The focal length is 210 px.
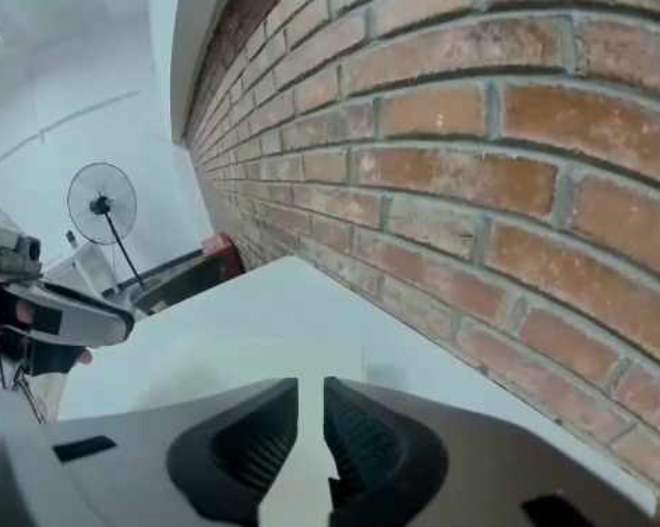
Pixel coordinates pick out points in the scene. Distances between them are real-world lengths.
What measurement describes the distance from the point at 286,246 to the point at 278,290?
188 mm

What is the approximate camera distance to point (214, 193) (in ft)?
4.281

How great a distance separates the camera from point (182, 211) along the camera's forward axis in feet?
7.037

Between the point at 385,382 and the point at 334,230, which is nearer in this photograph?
the point at 385,382

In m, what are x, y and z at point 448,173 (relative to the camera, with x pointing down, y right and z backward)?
(-0.088, 0.116, -0.186)

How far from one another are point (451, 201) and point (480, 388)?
222 mm

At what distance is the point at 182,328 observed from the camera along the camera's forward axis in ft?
1.132

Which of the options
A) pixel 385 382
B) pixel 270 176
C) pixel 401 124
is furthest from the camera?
pixel 270 176

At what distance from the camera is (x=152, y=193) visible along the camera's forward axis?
188.8cm

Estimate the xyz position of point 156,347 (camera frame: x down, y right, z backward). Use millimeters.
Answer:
(158, -326, -303)

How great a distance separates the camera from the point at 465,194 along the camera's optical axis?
0.181 metres

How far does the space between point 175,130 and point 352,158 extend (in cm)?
194.2

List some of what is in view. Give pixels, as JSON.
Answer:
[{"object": "standing fan", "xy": [103, 204]}]

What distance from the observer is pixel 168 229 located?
2.127 m

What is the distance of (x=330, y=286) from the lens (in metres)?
0.417

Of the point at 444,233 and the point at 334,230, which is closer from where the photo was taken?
the point at 444,233

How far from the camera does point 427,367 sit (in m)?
0.247

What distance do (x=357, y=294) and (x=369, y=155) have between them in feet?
0.772
